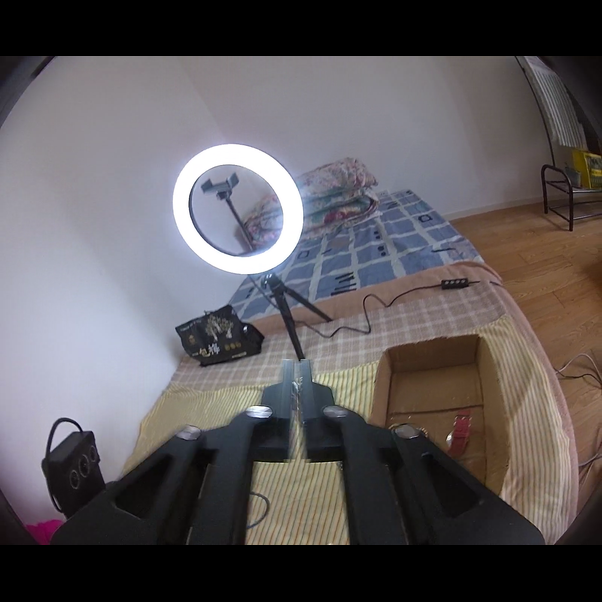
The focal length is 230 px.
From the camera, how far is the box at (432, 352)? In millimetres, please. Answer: Approximately 311 mm.
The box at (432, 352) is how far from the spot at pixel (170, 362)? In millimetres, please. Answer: Approximately 778 mm.
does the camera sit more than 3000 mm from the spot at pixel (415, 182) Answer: No.
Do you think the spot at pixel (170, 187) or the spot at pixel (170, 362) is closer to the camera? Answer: The spot at pixel (170, 362).
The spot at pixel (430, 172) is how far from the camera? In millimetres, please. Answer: Approximately 1168 mm.
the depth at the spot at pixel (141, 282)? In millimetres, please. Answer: Approximately 668 mm.
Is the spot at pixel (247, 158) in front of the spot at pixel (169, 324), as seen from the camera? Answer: Yes.
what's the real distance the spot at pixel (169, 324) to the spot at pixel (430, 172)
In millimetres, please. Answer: Approximately 1719 mm.
